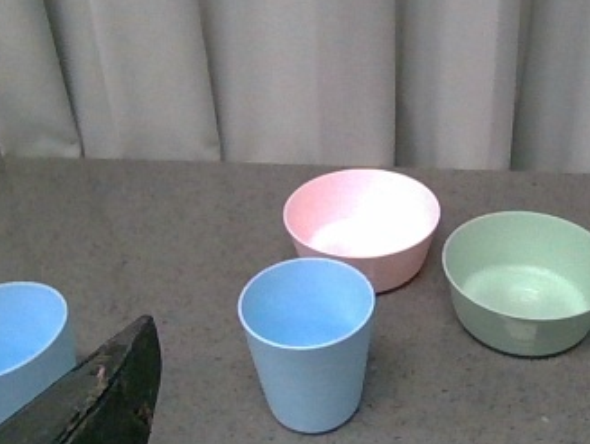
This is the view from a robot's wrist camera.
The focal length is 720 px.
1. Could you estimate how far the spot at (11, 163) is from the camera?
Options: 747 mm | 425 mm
747 mm
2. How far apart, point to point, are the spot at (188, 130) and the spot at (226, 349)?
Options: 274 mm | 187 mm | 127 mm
274 mm
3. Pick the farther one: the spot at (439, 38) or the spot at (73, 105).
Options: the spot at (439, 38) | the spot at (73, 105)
the spot at (73, 105)
